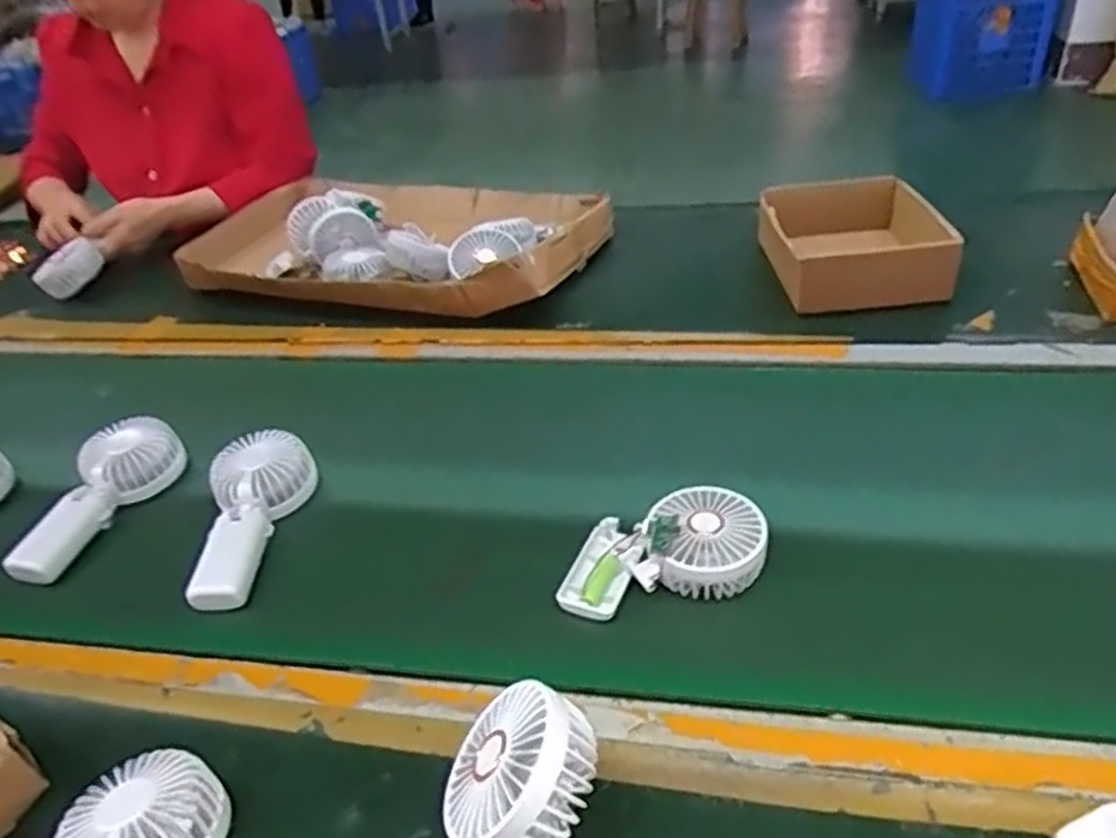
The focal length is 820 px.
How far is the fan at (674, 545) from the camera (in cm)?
61.9
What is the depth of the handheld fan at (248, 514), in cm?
68.5
